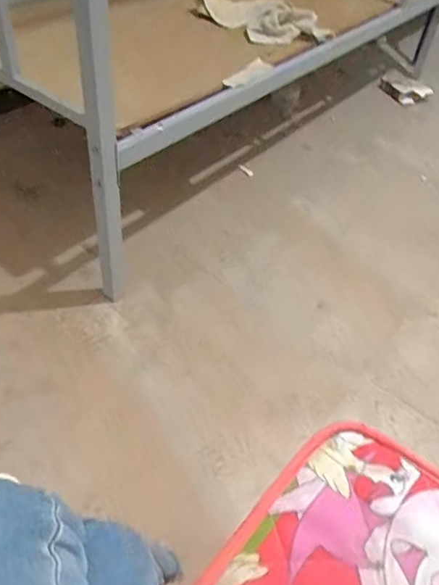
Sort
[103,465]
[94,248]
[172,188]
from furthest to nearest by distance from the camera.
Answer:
[172,188]
[94,248]
[103,465]

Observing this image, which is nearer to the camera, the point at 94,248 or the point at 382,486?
the point at 382,486

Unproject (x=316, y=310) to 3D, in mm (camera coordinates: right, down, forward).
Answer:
(247, 46, 1284)

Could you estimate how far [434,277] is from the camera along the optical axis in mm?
1371

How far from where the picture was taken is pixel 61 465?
992 millimetres

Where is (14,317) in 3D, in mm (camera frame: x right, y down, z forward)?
(-473, 57, 1142)

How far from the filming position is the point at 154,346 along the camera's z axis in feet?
3.825

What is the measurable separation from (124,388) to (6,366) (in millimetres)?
265

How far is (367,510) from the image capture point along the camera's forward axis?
0.554m

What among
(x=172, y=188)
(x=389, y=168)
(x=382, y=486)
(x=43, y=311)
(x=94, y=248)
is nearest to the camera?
(x=382, y=486)

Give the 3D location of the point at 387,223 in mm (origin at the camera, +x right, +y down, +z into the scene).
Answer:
(504, -208, 1514)

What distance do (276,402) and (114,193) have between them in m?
0.567

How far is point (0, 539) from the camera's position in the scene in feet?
1.061

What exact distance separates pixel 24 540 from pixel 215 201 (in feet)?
4.167

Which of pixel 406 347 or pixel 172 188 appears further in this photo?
pixel 172 188

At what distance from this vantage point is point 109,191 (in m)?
1.033

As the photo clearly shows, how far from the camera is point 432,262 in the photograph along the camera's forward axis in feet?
4.605

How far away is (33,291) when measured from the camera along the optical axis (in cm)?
119.7

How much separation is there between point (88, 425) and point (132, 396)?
109mm

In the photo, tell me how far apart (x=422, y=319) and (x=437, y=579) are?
0.846 m

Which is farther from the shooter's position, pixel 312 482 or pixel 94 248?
pixel 94 248

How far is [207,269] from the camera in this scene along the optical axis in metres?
1.332

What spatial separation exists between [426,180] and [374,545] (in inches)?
54.66
